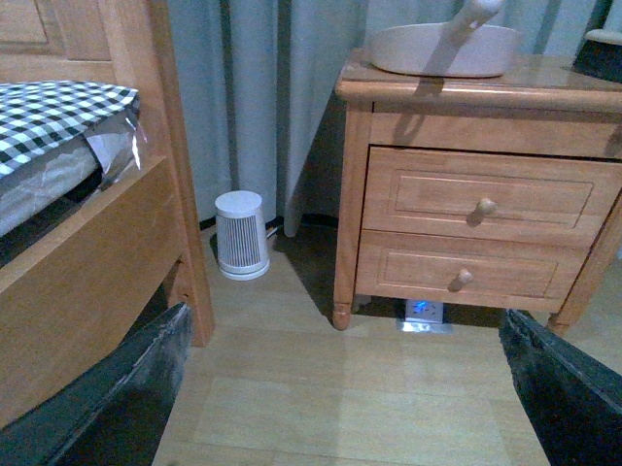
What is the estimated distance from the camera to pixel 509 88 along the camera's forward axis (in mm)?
502

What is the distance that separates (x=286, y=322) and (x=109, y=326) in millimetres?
457

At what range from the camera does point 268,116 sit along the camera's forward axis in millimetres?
888

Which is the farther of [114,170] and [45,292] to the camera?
[114,170]

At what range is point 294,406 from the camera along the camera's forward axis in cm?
66.8

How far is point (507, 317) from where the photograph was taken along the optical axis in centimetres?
9.9

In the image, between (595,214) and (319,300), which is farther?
(319,300)

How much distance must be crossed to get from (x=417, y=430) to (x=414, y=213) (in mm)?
356

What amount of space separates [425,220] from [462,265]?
0.113 metres

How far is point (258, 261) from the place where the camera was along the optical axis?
3.000 feet

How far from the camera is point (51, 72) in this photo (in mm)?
512

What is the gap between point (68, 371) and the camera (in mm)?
352

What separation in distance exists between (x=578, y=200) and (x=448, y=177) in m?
0.200

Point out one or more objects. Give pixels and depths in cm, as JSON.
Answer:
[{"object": "checked pillow", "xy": [53, 111], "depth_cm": 38.6}, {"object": "nightstand", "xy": [476, 199], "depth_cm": 60.4}, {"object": "lit power strip", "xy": [423, 313], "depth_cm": 82.3}]

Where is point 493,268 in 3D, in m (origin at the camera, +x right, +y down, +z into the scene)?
(0.314, 0.052, 0.666)

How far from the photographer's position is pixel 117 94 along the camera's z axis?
1.501ft

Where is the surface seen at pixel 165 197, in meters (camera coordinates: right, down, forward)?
(-0.204, -0.057, 0.543)

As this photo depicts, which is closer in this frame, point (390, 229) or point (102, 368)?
point (102, 368)
